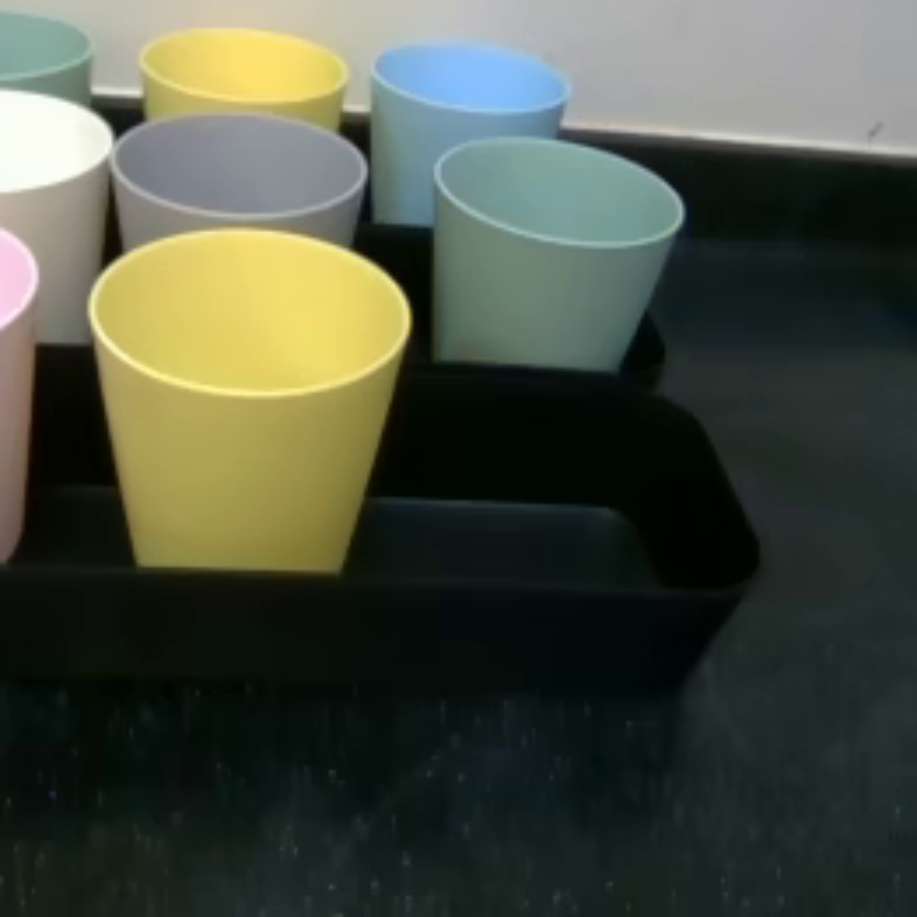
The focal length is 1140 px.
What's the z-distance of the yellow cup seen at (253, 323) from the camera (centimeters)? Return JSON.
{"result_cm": 30.0}
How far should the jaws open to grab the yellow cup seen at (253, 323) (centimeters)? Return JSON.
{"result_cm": 6.5}
